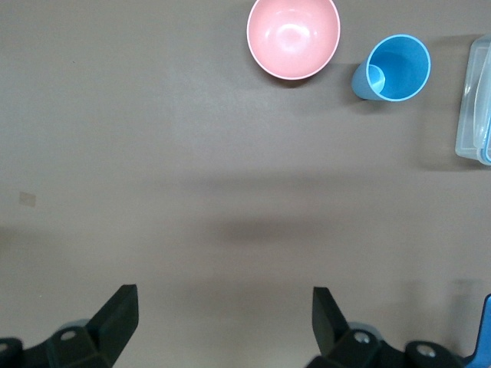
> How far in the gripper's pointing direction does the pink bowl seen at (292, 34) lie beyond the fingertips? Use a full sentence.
Along the gripper's pointing direction, the pink bowl lies ahead of the fingertips by 33.0 centimeters.
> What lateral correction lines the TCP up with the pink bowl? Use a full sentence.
Measured left/right from the fingertips, the pink bowl sits 8.5 centimeters to the right.
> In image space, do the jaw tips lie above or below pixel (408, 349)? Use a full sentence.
The jaw tips appear above pixel (408, 349) in the photo.
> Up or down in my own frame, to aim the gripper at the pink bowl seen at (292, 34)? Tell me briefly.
Move the gripper up.
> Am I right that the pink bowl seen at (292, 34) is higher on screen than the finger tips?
Yes.
